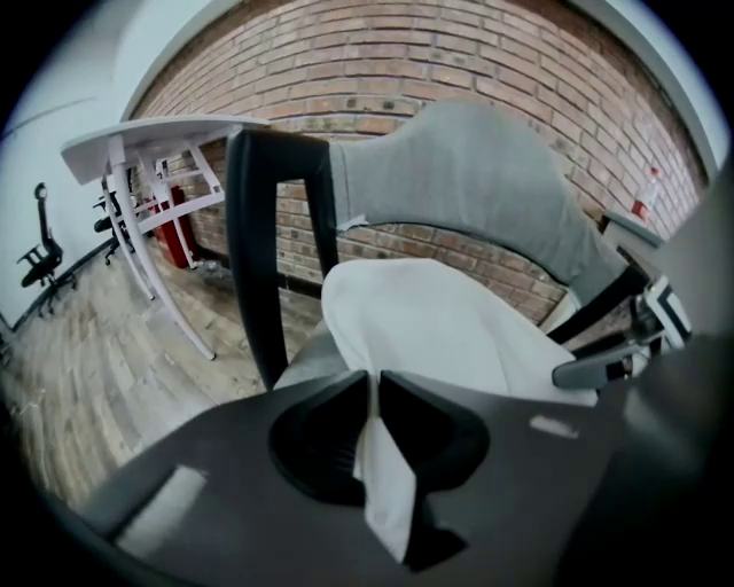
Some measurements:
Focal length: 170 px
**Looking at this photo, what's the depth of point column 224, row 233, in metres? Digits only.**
0.782

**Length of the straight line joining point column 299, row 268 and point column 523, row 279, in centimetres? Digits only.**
92.7

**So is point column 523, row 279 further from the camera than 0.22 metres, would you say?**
Yep

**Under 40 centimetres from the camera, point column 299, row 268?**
Nope

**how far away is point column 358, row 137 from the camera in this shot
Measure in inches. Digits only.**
16.1

